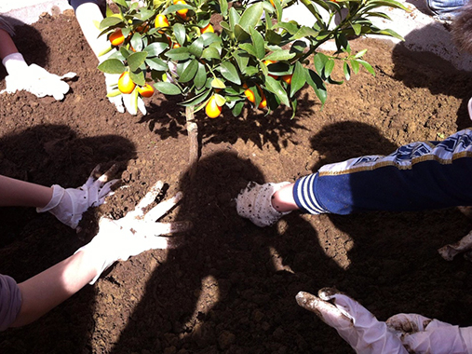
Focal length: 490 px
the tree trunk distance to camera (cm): 98.0
